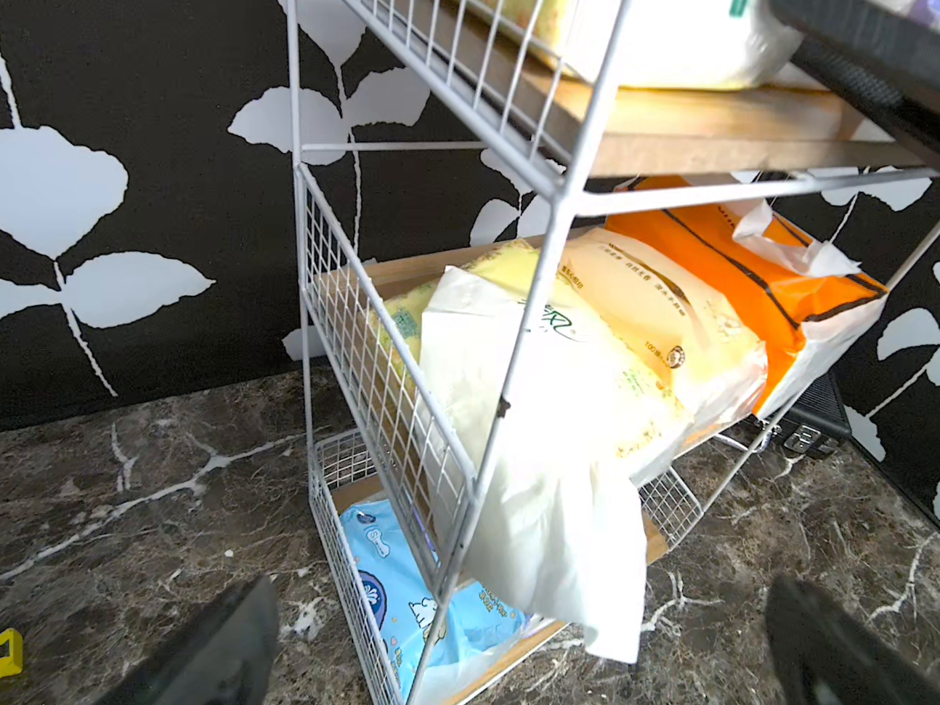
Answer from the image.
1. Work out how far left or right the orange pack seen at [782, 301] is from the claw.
Roughly 14.0 centimeters right for the orange pack seen at [782, 301].
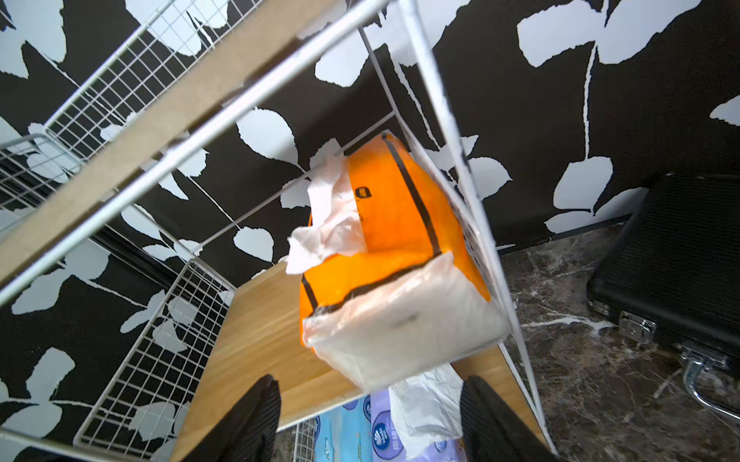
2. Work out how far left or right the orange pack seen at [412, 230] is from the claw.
Roughly 2.1 centimeters right for the orange pack seen at [412, 230].
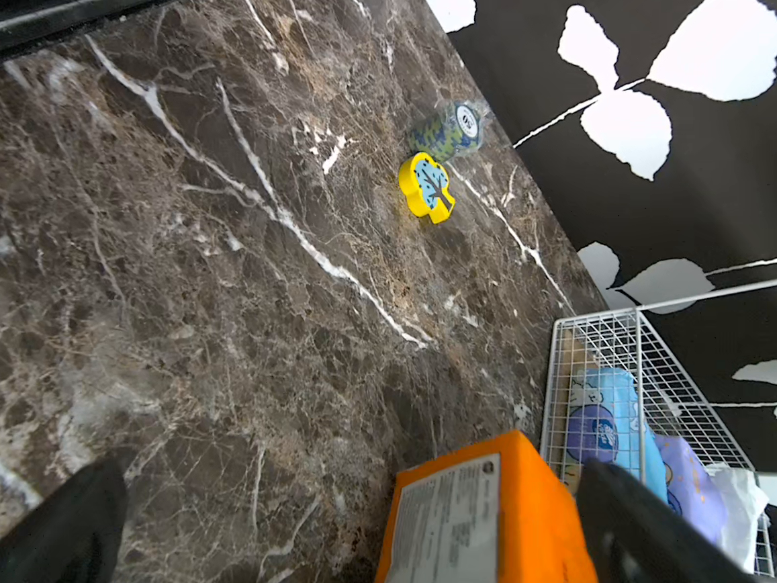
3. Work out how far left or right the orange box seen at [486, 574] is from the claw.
Roughly 5.4 centimeters right for the orange box seen at [486, 574].
